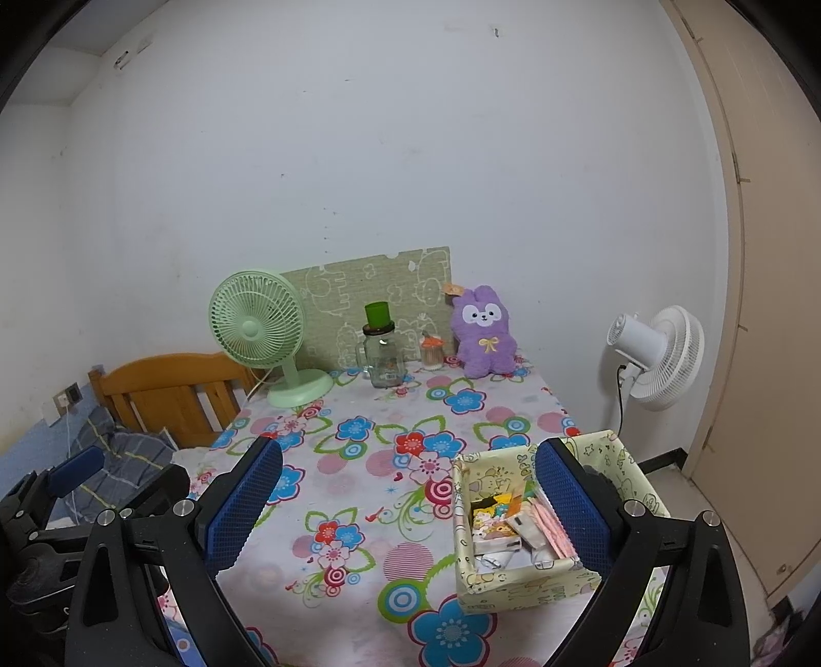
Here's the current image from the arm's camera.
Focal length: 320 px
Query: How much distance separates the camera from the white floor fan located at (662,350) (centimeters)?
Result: roughly 60.0 centimeters
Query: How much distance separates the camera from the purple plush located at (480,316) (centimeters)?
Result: roughly 69.6 centimeters
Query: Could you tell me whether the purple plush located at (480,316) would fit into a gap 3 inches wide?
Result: no
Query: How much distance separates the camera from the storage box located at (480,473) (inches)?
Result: roughly 12.8 inches
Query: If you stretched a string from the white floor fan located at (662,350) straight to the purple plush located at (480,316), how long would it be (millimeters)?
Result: roughly 488 millimeters
